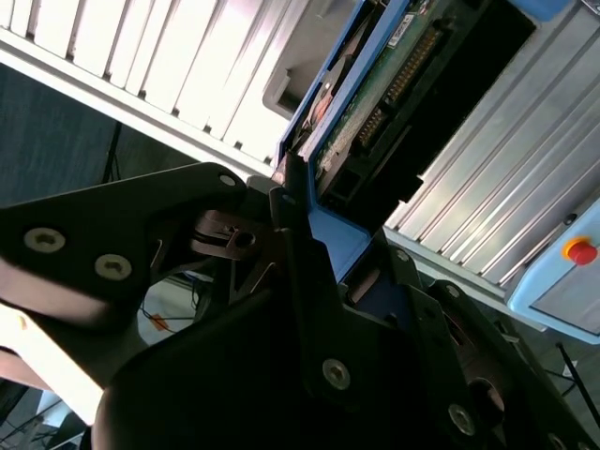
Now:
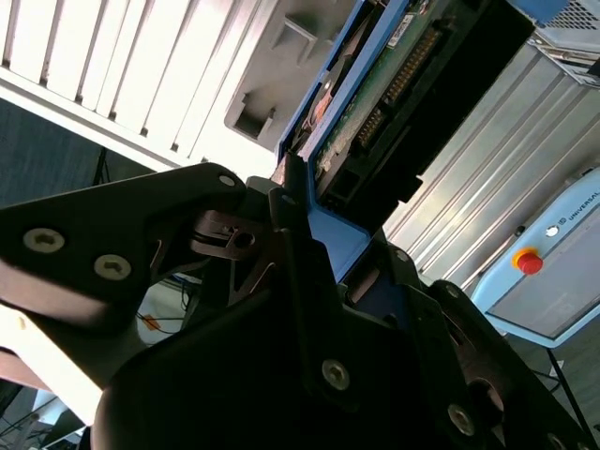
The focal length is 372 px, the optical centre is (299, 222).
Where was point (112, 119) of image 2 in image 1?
[142, 98]
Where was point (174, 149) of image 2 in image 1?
[207, 131]
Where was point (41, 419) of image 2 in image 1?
[46, 421]
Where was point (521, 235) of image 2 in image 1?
[573, 224]
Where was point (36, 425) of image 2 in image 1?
[40, 427]
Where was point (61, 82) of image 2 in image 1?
[89, 58]
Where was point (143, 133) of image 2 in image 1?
[175, 113]
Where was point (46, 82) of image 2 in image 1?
[72, 57]
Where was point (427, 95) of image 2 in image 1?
moved
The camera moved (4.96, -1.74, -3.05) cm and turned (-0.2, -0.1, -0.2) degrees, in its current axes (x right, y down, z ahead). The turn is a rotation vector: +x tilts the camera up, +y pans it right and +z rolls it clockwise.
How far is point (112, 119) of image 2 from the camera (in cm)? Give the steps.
Match in image 1: (142, 98)
Lens distortion: small
With the camera's turn undone = (142, 98) rotated by (0.2, 0.1, 0.2) degrees = (143, 96)
Shift in x = 143 - 112 = 31 px
Pixels from centre = 143 - 299 = -156 px
Depth = (focal length × move right - pixels from centre × move ahead) / shift = (372 × 4.96 - (-156) × (-3.05)) / 31 = (1845.12 - 475.8) / 31 = 1369.32 / 31 = 44.2 cm
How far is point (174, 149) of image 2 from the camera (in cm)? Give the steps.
Match in image 1: (207, 131)
Lens distortion: small
With the camera's turn undone = (207, 131) rotated by (0.2, 0.1, 0.2) degrees = (208, 129)
Shift in x = 208 - 174 = 34 px
Pixels from centre = 208 - 299 = -91 px
Depth = (focal length × move right - pixels from centre × move ahead) / shift = (372 × 4.96 - (-91) × (-3.05)) / 34 = (1845.12 - 277.55) / 34 = 1567.57 / 34 = 46.1 cm
